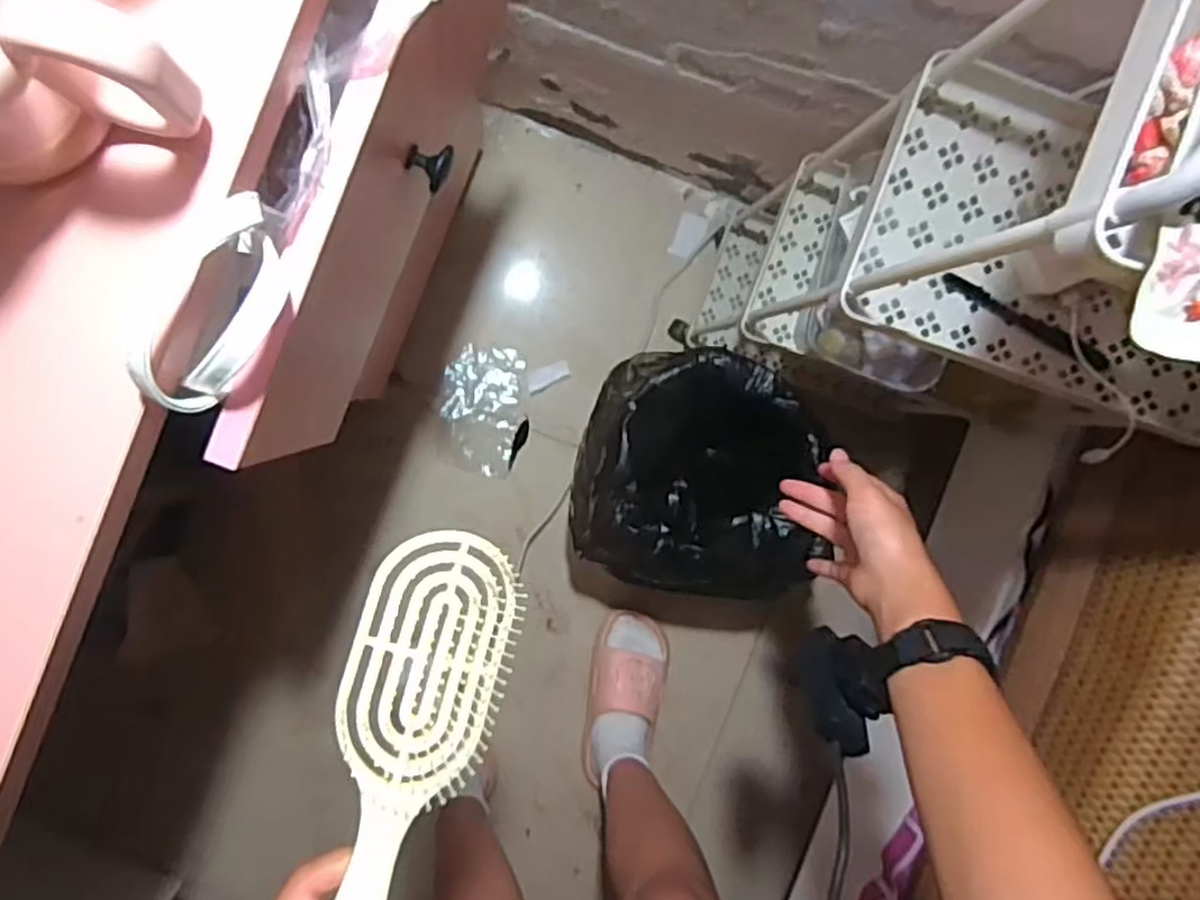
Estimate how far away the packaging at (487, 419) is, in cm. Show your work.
Opposite edges: (486, 348), (487, 477)
Actual span ≈ 18.5 cm
Span in the image = √((487 - 486)² + (477 - 348)²) = 129 px
Focal length ≈ 740 px
Distance from the camera = focal length × actual span / span in the image = 740 × 18.5 / 129 = 106.1 cm
